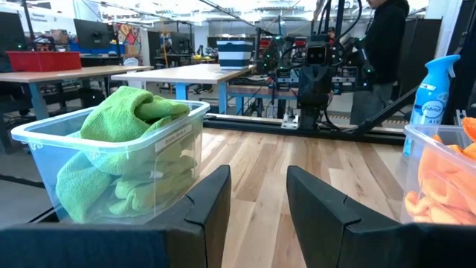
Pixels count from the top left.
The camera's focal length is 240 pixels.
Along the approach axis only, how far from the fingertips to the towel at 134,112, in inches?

8.9

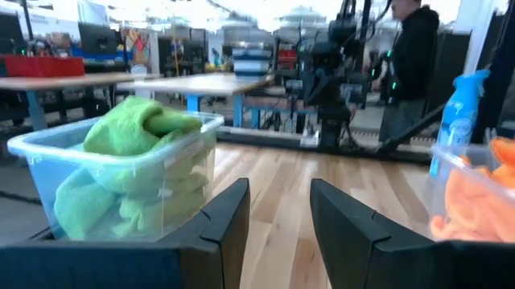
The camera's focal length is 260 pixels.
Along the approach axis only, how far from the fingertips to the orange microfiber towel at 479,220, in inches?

5.2

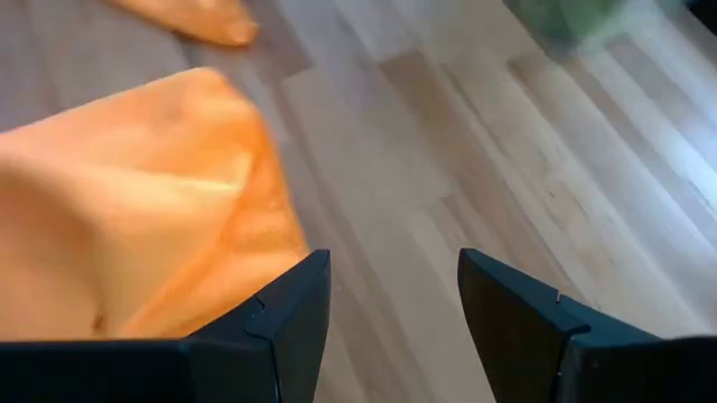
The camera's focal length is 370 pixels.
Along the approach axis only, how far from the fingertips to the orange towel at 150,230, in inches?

2.1

